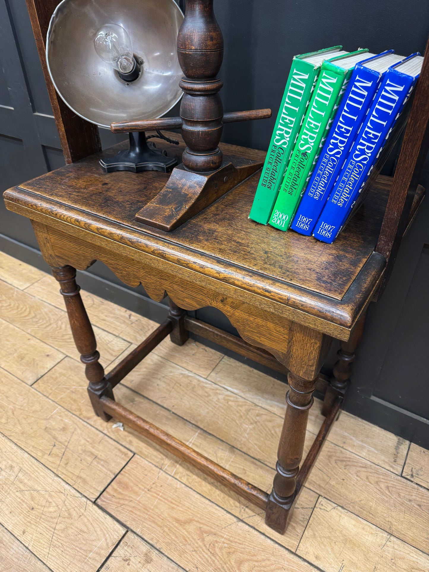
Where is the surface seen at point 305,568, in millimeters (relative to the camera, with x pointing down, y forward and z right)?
(753, 1060, 243)

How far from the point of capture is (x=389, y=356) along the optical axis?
1.28 m

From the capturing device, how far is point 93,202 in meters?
0.88

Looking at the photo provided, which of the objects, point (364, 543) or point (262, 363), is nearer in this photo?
point (364, 543)

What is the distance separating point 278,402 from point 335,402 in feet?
0.73

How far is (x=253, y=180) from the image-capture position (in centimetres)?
97

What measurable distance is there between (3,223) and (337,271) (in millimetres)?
2055

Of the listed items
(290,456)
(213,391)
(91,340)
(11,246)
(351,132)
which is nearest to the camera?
(351,132)

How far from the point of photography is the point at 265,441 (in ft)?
4.48

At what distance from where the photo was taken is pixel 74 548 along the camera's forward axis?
110cm

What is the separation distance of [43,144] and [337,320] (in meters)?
1.56

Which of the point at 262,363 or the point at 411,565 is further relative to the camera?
the point at 262,363

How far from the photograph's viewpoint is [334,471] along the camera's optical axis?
129 centimetres

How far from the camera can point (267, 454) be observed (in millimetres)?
1328

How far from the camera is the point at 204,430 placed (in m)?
1.40

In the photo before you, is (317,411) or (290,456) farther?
(317,411)

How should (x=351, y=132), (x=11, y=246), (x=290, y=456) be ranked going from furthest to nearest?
1. (x=11, y=246)
2. (x=290, y=456)
3. (x=351, y=132)

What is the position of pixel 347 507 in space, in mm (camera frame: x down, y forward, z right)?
(665, 1191, 400)

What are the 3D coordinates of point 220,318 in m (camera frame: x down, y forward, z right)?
(0.13, 1.63, 0.02)

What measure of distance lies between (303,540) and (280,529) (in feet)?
0.24

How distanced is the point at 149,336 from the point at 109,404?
0.32 meters

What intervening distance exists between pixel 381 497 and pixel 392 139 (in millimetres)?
1061

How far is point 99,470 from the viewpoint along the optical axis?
128 centimetres
